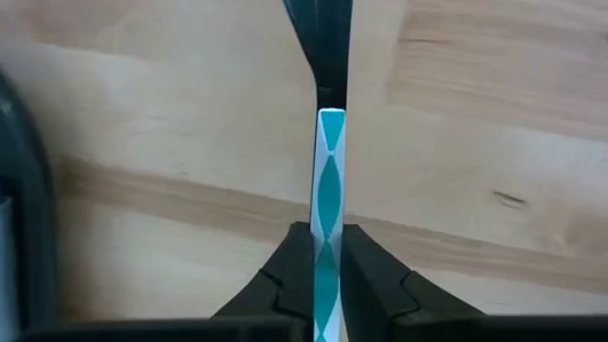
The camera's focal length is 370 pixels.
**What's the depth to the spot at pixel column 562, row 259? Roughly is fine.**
Around 0.14 meters

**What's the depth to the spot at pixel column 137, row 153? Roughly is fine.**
Around 0.15 meters

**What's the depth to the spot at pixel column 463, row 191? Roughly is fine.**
Around 0.14 meters

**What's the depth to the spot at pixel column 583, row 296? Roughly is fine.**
Around 0.14 meters

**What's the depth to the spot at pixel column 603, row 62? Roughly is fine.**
Around 0.13 meters

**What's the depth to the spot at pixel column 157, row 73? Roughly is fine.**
Around 0.14 meters

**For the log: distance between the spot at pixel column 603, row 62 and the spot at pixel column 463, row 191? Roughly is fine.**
Around 0.06 meters

